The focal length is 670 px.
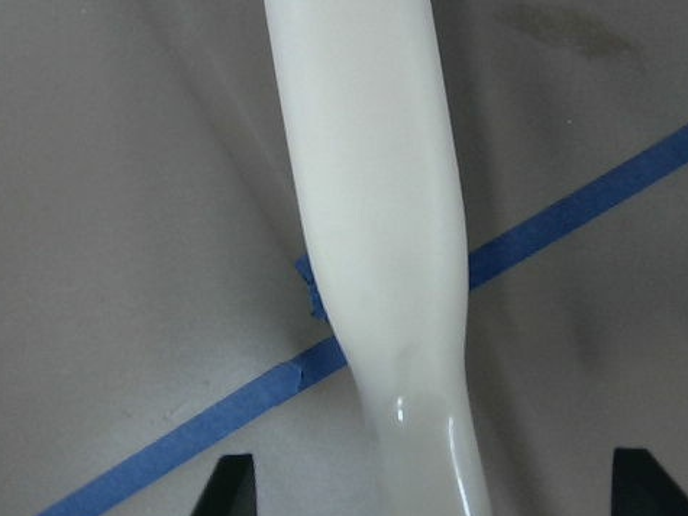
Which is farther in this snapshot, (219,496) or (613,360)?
(613,360)

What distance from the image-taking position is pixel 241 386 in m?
0.204

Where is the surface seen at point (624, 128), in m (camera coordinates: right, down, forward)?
(0.085, -0.039, 0.198)

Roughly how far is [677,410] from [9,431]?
19.8cm

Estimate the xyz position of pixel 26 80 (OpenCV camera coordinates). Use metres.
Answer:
(-0.098, -0.055, 0.212)

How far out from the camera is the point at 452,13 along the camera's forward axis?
0.666 feet

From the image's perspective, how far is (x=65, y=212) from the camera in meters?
0.210

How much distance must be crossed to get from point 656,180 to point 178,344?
15.1cm

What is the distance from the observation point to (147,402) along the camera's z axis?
0.675ft

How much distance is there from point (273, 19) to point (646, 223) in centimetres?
12.3

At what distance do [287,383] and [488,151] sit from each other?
0.301 ft

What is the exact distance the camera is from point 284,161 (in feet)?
0.674

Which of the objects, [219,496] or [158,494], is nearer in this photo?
[219,496]

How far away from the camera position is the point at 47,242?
21.0 centimetres

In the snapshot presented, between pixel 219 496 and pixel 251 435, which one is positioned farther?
pixel 251 435

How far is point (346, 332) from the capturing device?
0.517 feet

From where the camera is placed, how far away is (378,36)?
156 mm

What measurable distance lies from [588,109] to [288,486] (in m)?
0.144

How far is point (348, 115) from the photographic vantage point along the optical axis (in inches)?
6.12

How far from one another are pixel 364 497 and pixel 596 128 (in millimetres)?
130

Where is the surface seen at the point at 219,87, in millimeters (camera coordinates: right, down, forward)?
(-38, -52, 208)
